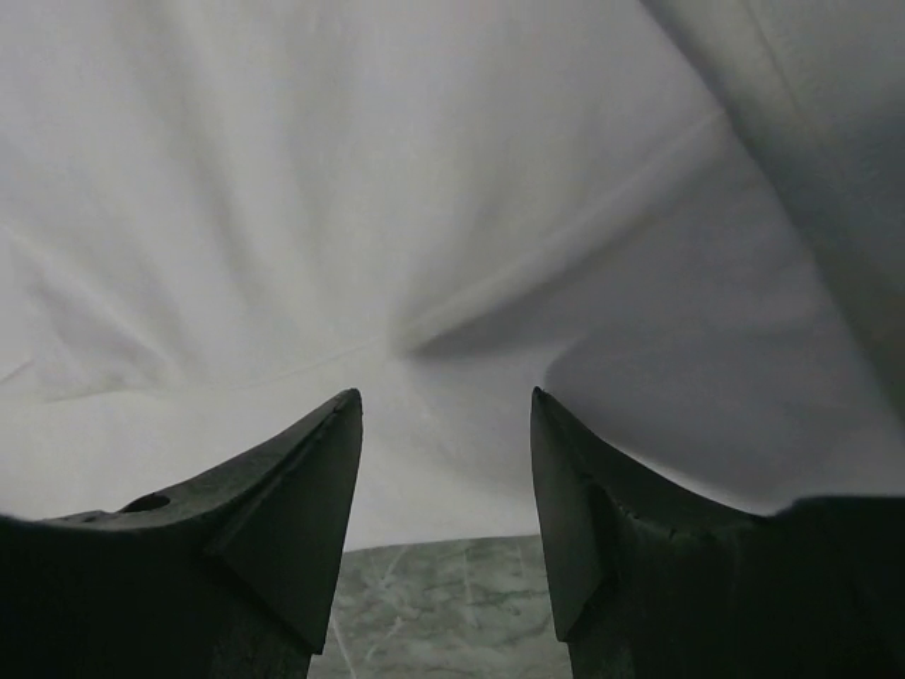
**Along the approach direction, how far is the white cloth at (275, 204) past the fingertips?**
50 mm.

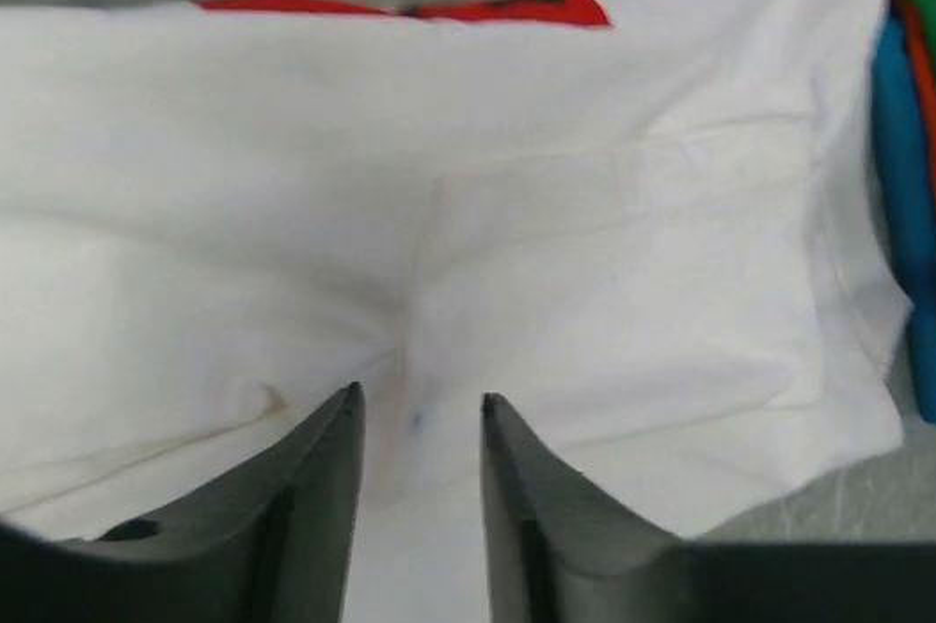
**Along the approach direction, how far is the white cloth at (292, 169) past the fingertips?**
87 mm.

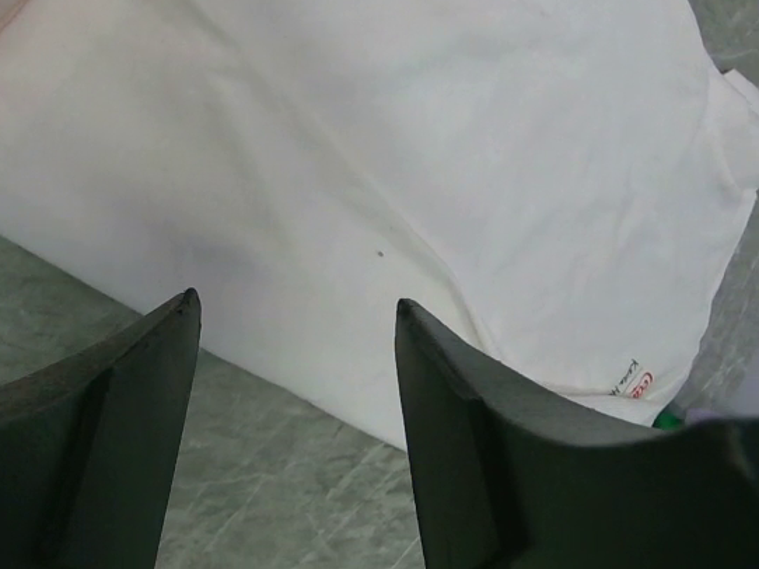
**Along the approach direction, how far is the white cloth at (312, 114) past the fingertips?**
135 mm.

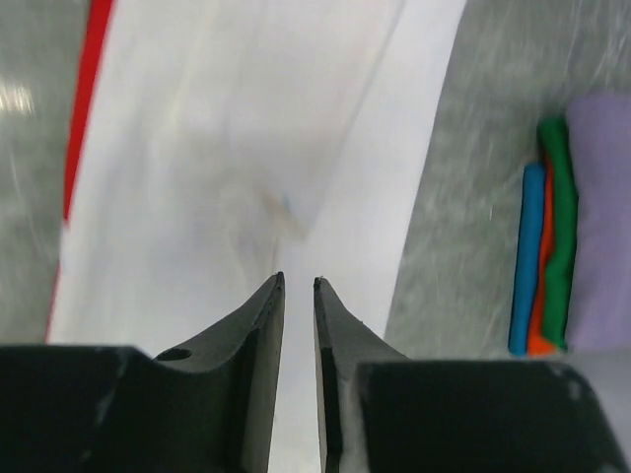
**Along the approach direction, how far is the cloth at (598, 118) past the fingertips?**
213 mm.

